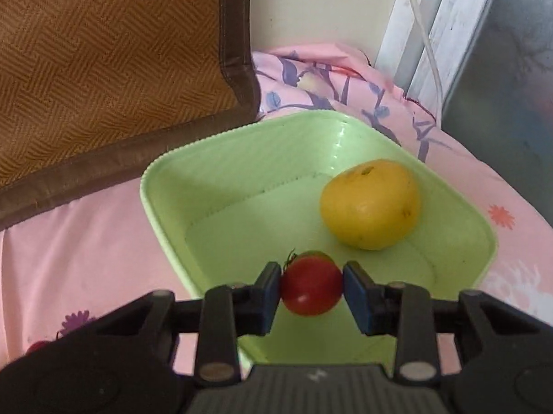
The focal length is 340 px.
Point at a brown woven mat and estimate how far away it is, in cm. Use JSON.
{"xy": [80, 37], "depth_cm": 20.9}
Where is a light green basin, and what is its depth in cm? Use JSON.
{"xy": [162, 196], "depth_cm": 18.2}
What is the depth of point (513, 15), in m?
0.33
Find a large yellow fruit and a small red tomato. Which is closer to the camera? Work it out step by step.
Large yellow fruit: pixel (370, 203), depth ≈ 19.1 cm
Small red tomato: pixel (312, 290), depth ≈ 13.9 cm
Comparison: 13.9 < 19.1
Closer to the camera: small red tomato
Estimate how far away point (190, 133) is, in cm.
28.0
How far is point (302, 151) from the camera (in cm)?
26.1
